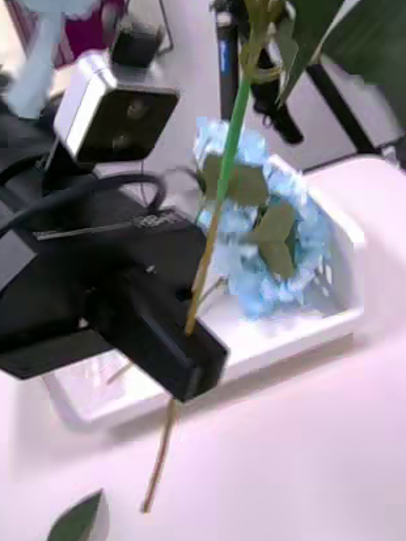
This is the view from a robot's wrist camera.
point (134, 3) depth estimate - 179.2 centimetres
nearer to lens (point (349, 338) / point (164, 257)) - Point (164, 257)
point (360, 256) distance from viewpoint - 54.6 centimetres
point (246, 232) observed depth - 62.7 centimetres
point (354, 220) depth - 76.9 centimetres
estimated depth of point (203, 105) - 214.0 centimetres
